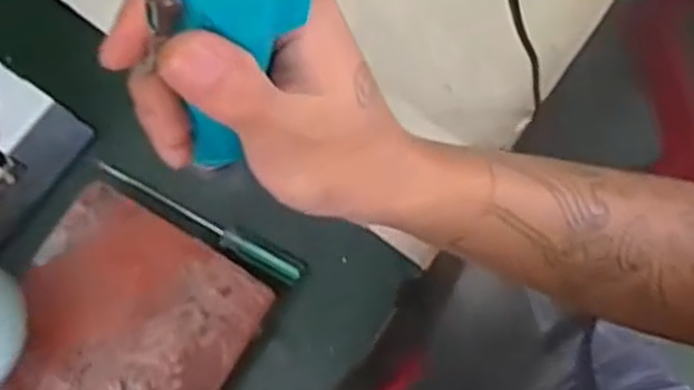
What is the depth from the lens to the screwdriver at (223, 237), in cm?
47.3
